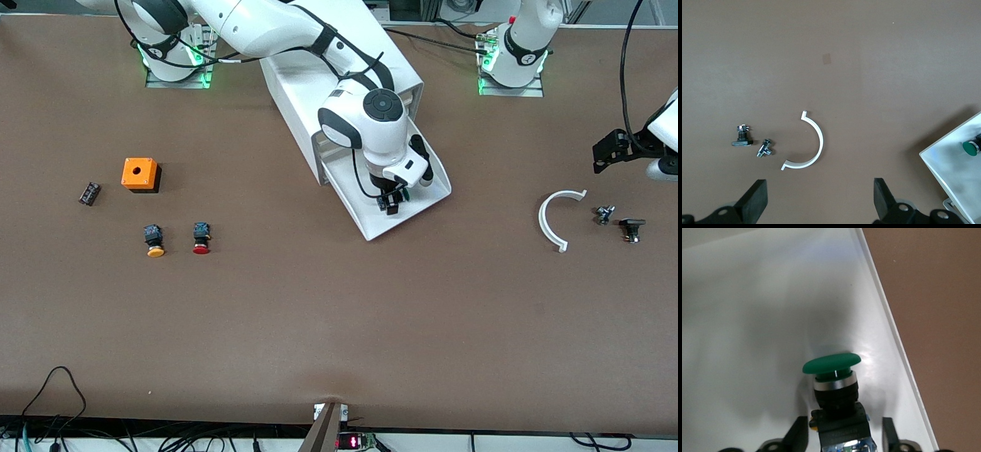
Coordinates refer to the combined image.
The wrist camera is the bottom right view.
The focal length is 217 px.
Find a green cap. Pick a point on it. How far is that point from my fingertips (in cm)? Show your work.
Where the fingertips would meet: at (846, 428), depth ~ 16.4 cm
Green cap: at (832, 365), depth ~ 14.1 cm
Ahead = object depth - fingertip depth = 14.1 - 16.4 = -2.3 cm
Right of the fingertips ~ -0.7 cm
Down from the fingertips ~ -5.0 cm
Distance = sqrt(ahead**2 + right**2 + down**2) = sqrt((-2.3)**2 + (-0.7)**2 + (-5.0)**2) = 5.5 cm
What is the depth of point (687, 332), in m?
0.171
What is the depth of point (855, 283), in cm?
19.0
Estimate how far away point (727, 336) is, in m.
0.175
